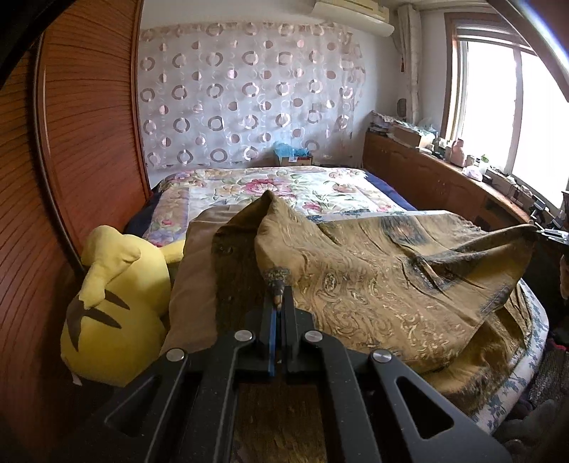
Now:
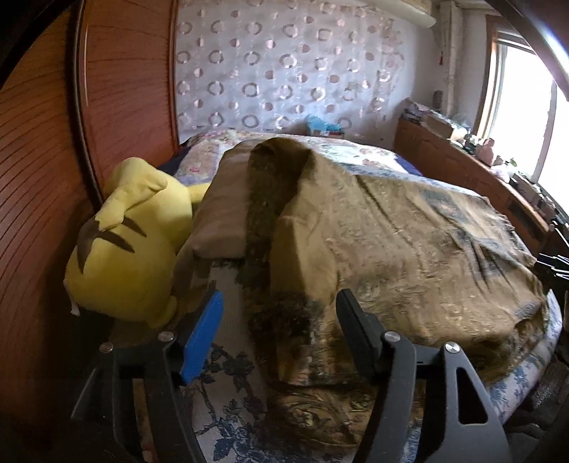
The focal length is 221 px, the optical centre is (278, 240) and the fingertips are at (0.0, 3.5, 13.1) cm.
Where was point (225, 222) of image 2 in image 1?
[196, 324]
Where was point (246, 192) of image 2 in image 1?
[213, 286]
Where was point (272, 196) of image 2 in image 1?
[237, 287]
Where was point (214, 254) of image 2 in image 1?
[191, 350]
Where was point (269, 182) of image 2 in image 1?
[234, 269]
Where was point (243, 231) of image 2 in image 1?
[214, 332]
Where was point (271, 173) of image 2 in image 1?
[235, 257]
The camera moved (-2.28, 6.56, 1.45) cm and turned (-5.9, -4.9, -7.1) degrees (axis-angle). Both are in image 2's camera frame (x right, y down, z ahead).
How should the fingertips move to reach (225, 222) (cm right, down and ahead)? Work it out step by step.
In image 1: (196, 324)
Lens distortion: too large to triangulate
Estimated depth ≈ 19.1 cm
Right of the camera = (x − centre x) × depth ÷ focal length = (225 − 278) × 19.1 ÷ 221 = -4.6 cm
Down from the camera = (y − centre y) × depth ÷ focal length = (222 − 240) × 19.1 ÷ 221 = -1.6 cm
Offset = (right, down, depth) − fingertips = (-4.6, -1.6, 19.1) − (0.0, 3.5, 13.1) = (-4.6, -5.1, 6.0) cm
Between the fingers? no
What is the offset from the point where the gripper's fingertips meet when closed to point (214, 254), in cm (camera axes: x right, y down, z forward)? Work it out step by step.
In image 1: (191, 350)
Lens distortion: too large to triangulate
Estimated depth ≈ 17.3 cm
Right of the camera = (x − centre x) × depth ÷ focal length = (214 − 278) × 17.3 ÷ 221 = -5.0 cm
Down from the camera = (y − centre y) × depth ÷ focal length = (254 − 240) × 17.3 ÷ 221 = 1.1 cm
Offset = (right, down, depth) − fingertips = (-5.0, 1.1, 17.3) − (0.0, 3.5, 13.1) = (-5.0, -2.4, 4.2) cm
Between the fingers? no
